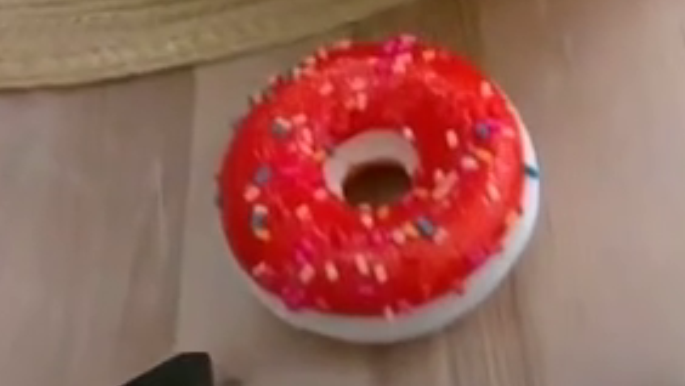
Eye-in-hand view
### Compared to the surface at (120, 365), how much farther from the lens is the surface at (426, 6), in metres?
The surface at (426, 6) is farther by 0.028 m.

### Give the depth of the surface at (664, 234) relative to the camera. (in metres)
Somewhere near 0.122 m.

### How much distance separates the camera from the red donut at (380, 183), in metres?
The red donut at (380, 183) sits about 0.128 m away.

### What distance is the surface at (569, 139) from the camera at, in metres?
The depth is 0.134 m.

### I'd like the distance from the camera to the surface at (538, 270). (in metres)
Roughly 0.123 m from the viewpoint.

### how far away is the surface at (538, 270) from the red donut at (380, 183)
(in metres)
The distance is about 0.029 m.

